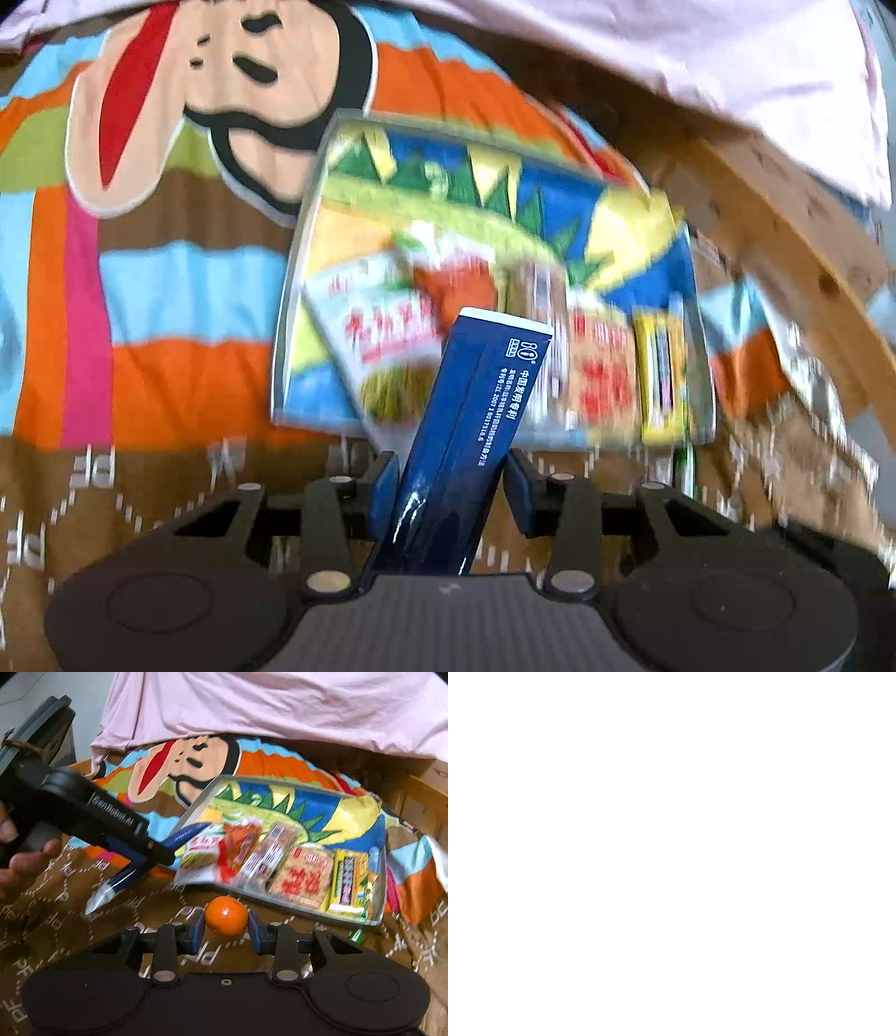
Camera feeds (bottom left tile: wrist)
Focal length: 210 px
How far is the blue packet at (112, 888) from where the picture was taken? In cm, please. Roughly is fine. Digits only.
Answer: 19
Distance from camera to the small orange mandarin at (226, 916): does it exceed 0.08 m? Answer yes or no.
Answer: yes
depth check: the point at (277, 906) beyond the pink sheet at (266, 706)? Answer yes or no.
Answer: no
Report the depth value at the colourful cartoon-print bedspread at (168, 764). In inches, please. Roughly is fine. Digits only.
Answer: 20
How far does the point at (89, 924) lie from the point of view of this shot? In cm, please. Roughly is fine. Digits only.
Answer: 25
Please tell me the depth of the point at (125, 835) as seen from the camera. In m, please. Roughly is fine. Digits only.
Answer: 0.13
